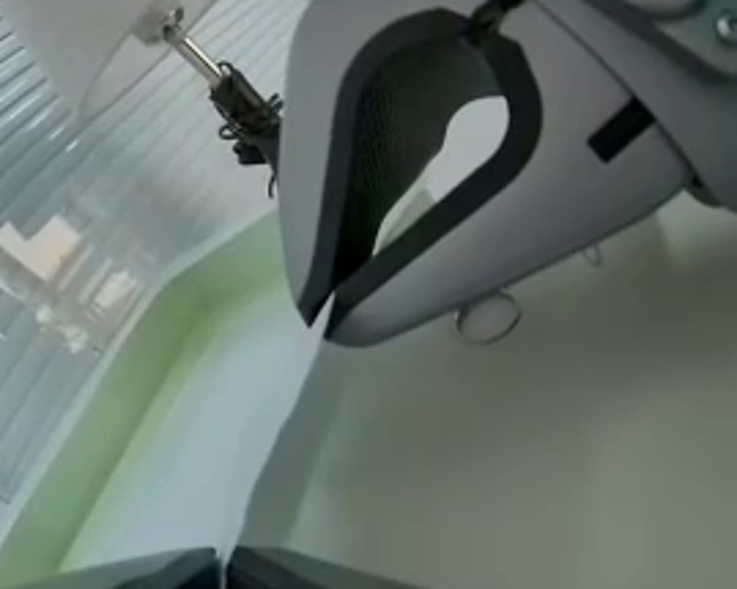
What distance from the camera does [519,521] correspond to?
0.11 metres

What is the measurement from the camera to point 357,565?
11.9 centimetres

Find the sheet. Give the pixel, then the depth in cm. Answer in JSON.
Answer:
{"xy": [206, 428], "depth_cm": 20.3}

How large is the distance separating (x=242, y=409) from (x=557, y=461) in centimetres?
14.5

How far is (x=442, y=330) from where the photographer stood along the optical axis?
0.584ft

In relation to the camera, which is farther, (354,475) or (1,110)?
(1,110)

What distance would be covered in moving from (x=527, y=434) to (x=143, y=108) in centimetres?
45.4

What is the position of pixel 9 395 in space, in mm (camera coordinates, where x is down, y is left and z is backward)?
(72, 261, -222)

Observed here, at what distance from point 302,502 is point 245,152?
272mm

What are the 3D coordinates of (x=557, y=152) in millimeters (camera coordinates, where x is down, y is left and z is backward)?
(-29, -40, -88)

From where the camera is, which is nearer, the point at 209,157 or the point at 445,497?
the point at 445,497

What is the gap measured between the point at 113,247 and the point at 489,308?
1.040ft

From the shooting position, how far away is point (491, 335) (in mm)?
164

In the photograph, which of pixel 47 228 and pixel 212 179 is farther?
pixel 212 179

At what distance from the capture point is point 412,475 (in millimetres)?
137

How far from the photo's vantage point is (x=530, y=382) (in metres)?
0.14

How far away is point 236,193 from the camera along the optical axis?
1.521ft

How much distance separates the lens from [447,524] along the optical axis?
4.66 inches
